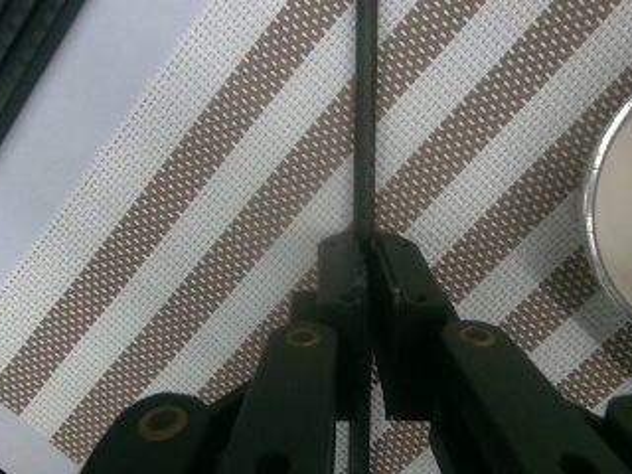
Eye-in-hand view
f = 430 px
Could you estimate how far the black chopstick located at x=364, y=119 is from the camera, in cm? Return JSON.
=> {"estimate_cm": 10}
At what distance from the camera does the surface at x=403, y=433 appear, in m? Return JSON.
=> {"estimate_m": 0.10}
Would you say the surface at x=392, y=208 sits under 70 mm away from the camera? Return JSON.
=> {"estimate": false}
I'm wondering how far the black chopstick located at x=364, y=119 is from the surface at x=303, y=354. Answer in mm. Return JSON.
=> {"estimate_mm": 58}
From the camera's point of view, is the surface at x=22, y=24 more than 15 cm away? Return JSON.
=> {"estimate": false}
